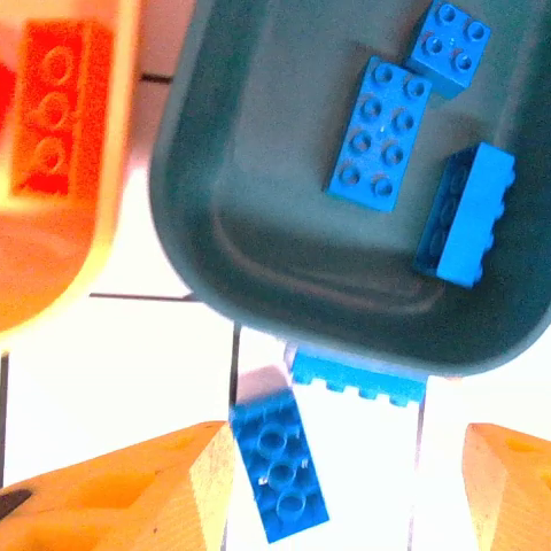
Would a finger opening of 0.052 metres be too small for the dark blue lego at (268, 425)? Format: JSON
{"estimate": false}
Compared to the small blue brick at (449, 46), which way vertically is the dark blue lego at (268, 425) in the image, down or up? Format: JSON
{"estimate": "down"}
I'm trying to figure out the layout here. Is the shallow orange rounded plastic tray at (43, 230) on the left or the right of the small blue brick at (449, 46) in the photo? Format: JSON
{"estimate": "left"}
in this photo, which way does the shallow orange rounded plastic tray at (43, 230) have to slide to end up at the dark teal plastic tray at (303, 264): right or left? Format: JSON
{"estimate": "right"}
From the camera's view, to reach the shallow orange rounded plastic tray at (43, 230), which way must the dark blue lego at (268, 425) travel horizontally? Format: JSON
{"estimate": "left"}
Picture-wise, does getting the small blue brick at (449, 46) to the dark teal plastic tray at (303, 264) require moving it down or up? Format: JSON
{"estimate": "down"}
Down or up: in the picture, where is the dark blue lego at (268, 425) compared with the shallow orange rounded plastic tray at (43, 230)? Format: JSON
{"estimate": "down"}
